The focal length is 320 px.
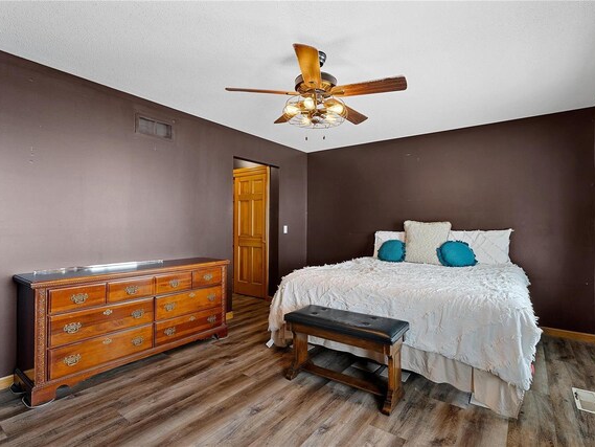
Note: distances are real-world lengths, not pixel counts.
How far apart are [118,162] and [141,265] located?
3.27 feet

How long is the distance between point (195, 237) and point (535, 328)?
3.27 metres

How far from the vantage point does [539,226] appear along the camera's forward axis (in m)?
3.55

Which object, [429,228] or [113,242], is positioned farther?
[429,228]

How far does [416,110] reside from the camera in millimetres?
3432

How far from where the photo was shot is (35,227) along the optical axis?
255cm

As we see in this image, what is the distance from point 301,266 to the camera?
543cm

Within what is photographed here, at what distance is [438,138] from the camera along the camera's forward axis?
4229 mm

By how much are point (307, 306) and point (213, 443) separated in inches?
46.9

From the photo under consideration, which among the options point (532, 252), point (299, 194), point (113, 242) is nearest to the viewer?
point (113, 242)

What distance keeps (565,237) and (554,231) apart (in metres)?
0.11

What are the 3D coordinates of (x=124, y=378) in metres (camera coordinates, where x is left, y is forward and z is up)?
(1.34, 2.52, -1.21)

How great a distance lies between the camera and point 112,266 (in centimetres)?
295

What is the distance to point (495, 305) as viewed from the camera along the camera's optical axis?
201cm

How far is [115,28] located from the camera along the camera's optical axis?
2.10m

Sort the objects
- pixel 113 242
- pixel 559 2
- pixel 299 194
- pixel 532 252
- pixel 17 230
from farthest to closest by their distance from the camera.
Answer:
pixel 299 194 → pixel 532 252 → pixel 113 242 → pixel 17 230 → pixel 559 2

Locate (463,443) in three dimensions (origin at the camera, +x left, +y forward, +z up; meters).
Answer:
(-0.92, 1.73, -1.22)

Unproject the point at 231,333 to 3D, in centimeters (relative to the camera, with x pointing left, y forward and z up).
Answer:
(72, 350, -120)

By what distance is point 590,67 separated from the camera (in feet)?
8.00

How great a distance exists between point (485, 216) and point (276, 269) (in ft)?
9.83

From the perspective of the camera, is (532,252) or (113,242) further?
(532,252)

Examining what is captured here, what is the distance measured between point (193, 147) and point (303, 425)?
3028 millimetres

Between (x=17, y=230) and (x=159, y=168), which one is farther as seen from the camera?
(x=159, y=168)
